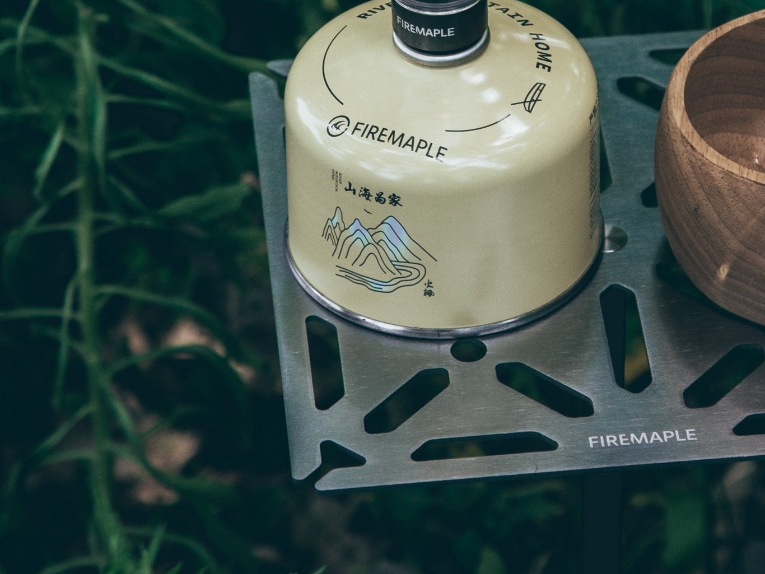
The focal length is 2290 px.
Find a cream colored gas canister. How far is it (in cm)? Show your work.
Position in the image: (442, 175)
Opposite edges: (290, 205), (598, 143)
Apparent size = √((598 − 290)² + (205 − 143)²) = 314 px
Actual size ≈ 10.4 cm
Depth = focal length × actual size / apparent size = 2290 × 10.4 / 314 = 75.8 cm
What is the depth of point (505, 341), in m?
0.78
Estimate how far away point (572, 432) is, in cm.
76.0
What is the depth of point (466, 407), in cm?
76.2
